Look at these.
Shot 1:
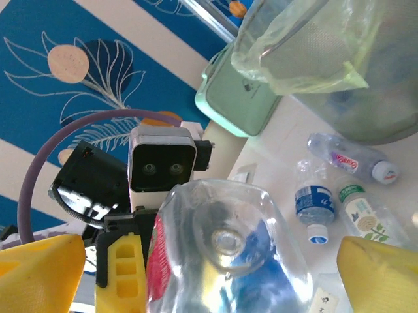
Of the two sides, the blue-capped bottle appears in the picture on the right.
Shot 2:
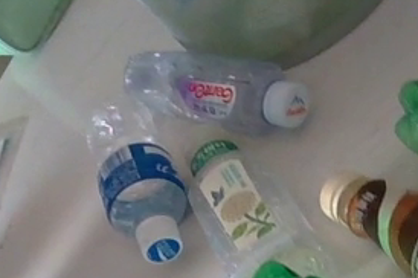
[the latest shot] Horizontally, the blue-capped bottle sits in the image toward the left.
